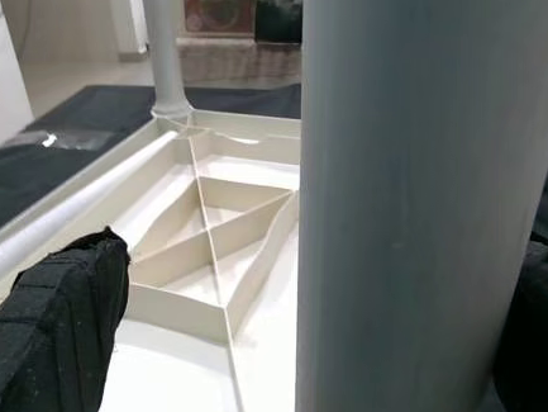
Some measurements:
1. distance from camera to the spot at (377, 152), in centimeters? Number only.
6.1
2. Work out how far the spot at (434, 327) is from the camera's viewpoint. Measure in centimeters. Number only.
7.1
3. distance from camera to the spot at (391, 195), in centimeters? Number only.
6.3
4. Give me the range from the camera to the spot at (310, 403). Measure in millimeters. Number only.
87
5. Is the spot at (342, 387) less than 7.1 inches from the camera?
Yes
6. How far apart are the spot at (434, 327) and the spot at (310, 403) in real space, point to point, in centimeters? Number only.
2.8
